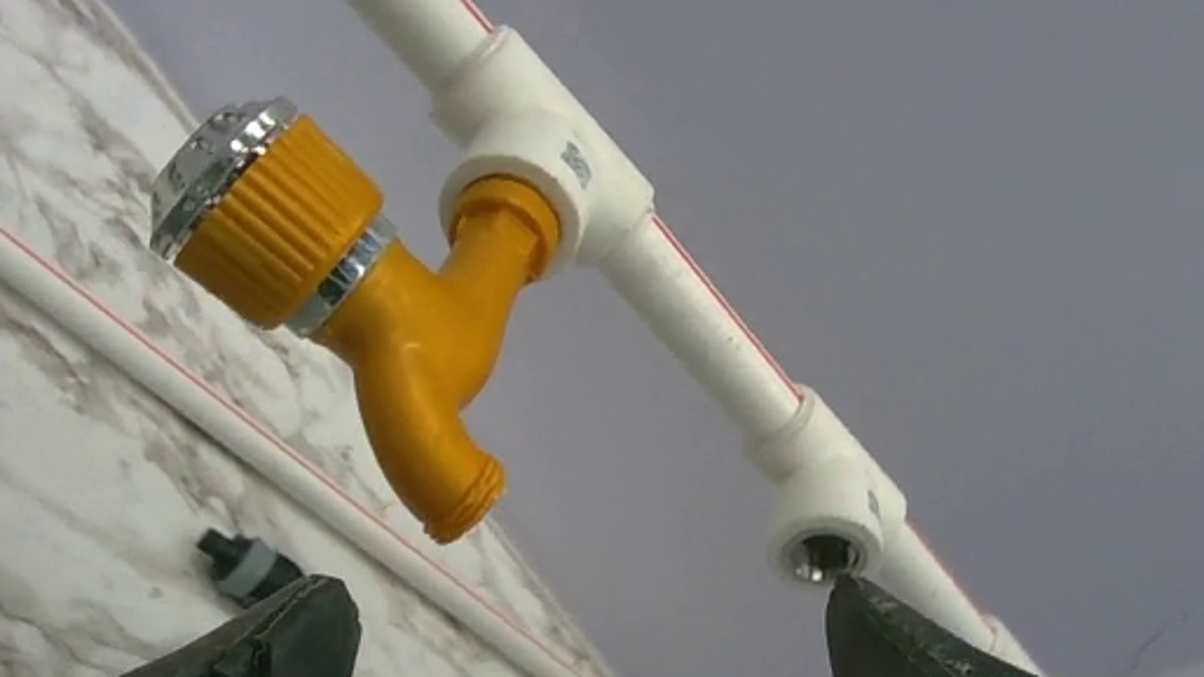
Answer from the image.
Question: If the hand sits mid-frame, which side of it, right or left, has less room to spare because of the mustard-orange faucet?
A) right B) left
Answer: B)

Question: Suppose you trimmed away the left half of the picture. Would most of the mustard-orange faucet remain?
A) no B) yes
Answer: A)

